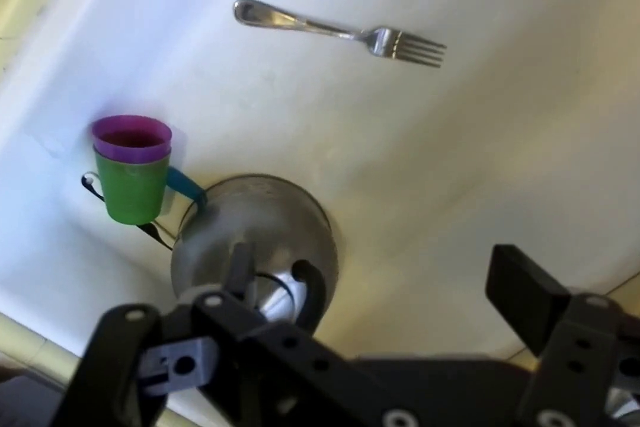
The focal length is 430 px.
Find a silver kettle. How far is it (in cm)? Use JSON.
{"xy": [261, 212], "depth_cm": 44.5}
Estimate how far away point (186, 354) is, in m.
0.114
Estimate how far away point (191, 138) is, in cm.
48.8
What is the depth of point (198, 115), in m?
0.474
